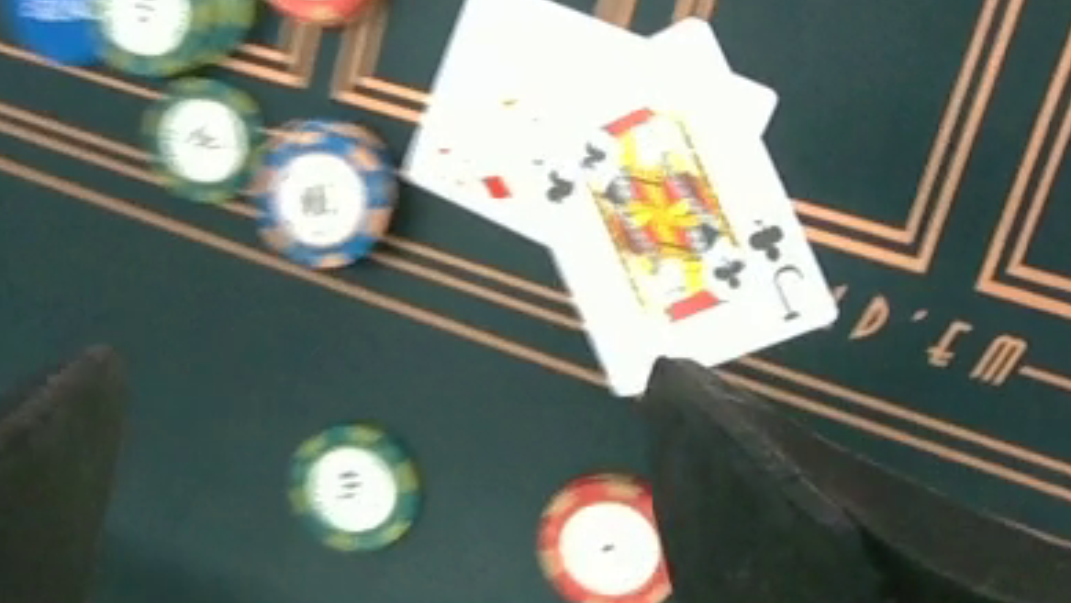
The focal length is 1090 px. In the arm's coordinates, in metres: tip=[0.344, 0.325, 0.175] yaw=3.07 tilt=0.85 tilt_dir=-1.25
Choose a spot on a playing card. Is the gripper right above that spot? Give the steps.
Playing card: at (681, 254)
Going straight down, the gripper lands at: (626, 253)
Error right in the image ≈ 0.015 m
Error up in the image ≈ 0.001 m
Image right, in the arm's axes = (cos(yaw), sin(yaw)) = (cos(3.07), sin(3.07)) = (-0.997, 0.072)
Image up, in the arm's axes = (-sin(yaw), cos(yaw)) = (-0.072, -0.997)
Move = error right × image right + error up × image up = 0.015 × (-0.997, 0.072) + 0.001 × (-0.072, -0.997) = (-0.015, 0.000) m
Target = tip + move = (0.344, 0.325) + (-0.015, 0.000) = (0.329, 0.325) m
Distance to move = √((-0.015)² + 0.000²) = 0.015 m
Lined up (within 0.02 m)? 0.015 < 0.02, so yes
